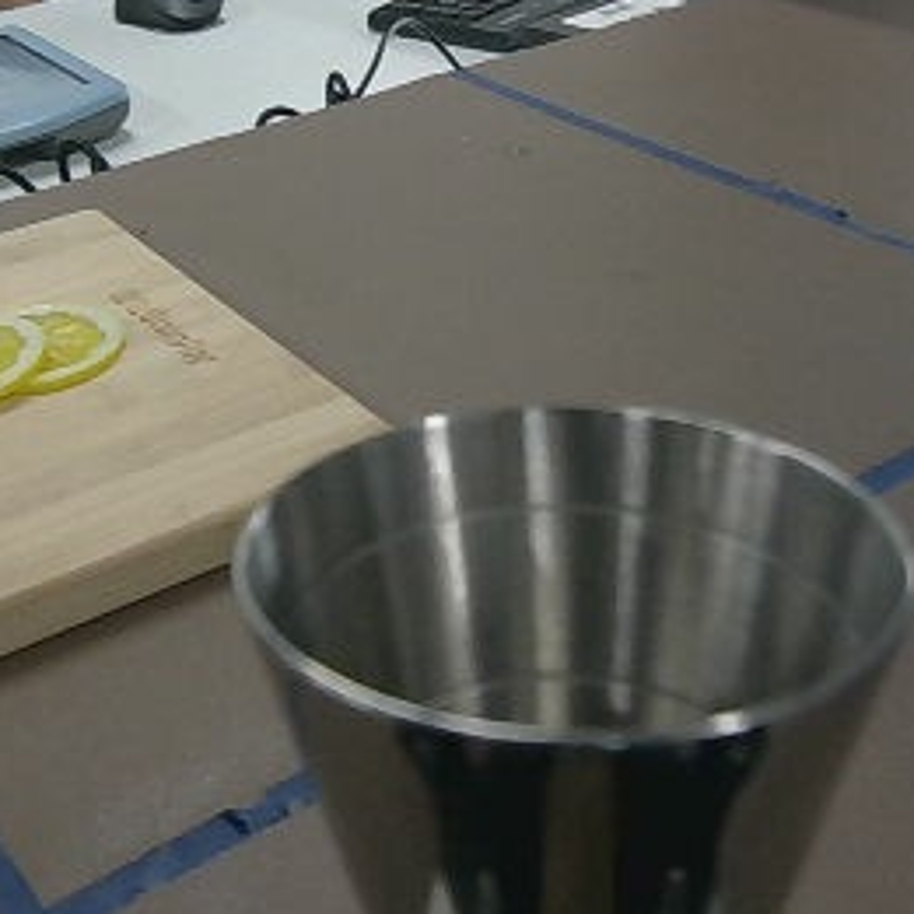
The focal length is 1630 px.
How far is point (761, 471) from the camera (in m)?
0.224
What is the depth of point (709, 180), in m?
0.691
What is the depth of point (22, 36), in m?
1.209
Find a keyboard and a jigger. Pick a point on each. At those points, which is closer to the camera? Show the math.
Keyboard: at (485, 12), depth ≈ 124.4 cm
Jigger: at (548, 782), depth ≈ 17.3 cm
Depths: 17.3 < 124.4
Answer: jigger
